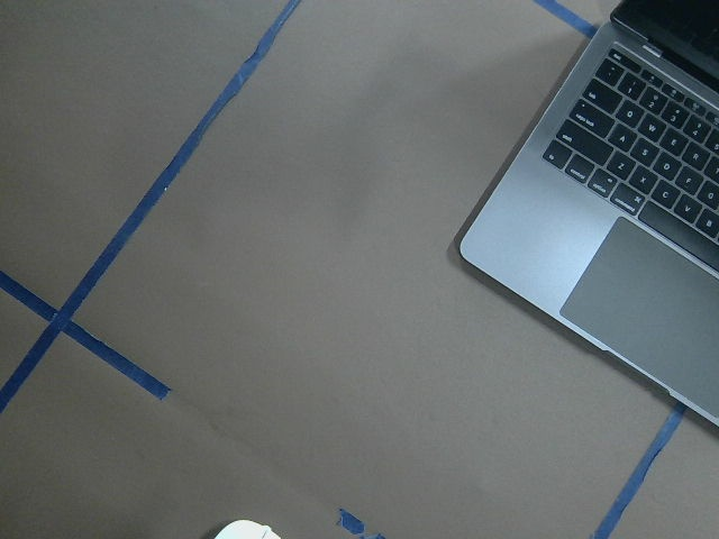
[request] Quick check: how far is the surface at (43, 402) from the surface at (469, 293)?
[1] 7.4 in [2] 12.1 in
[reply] 2
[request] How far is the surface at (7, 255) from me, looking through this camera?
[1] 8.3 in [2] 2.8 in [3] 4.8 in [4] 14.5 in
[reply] 4
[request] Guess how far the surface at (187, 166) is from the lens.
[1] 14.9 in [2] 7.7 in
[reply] 1
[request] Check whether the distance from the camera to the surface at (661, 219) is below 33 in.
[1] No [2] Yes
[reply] 2
